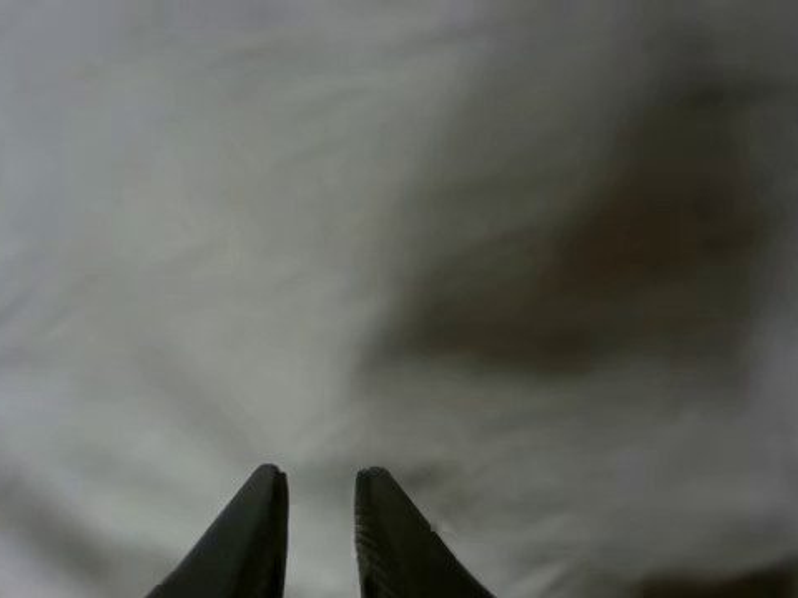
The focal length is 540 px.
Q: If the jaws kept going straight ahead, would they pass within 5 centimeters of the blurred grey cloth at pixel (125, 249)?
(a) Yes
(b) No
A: b
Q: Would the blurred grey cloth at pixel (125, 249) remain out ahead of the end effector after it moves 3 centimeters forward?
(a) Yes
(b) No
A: a
